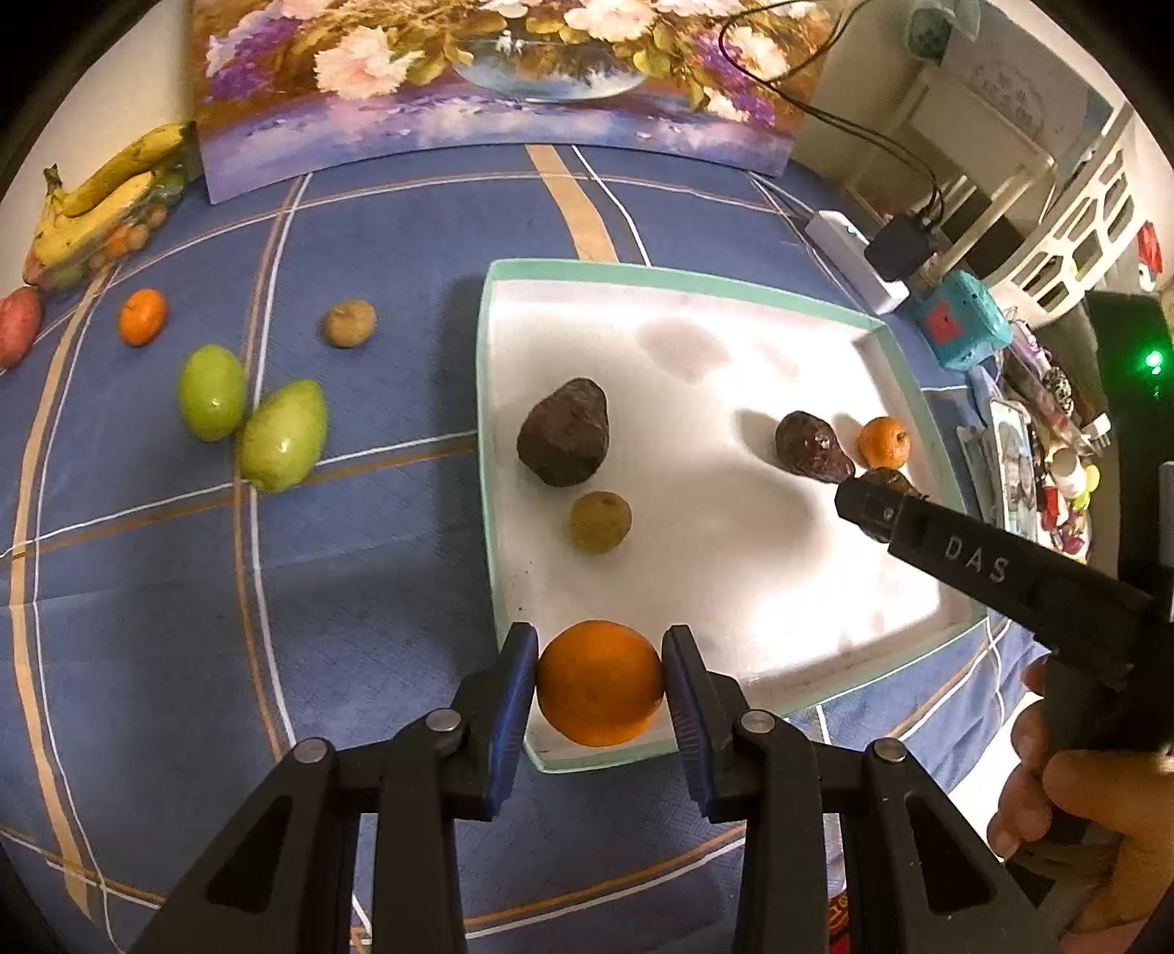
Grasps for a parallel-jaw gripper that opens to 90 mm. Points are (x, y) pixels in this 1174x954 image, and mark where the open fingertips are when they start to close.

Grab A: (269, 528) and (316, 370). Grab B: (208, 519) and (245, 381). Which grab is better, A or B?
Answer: A

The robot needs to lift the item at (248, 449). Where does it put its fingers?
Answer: [[279, 521], [310, 376]]

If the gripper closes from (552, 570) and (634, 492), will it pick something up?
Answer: Yes

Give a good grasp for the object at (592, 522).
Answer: [[546, 527], [639, 525]]

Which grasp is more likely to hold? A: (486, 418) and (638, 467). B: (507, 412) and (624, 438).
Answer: B

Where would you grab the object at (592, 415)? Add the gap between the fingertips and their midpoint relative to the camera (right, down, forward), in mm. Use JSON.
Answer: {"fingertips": [[531, 396], [618, 481]], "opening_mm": 56, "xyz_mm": [-9, -35, 199]}

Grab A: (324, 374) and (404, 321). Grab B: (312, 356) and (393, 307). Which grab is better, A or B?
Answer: B

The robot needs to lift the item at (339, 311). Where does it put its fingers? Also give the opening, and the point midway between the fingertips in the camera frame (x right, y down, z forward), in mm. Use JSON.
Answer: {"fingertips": [[311, 349], [396, 315]], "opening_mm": 49, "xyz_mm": [-124, -95, 195]}

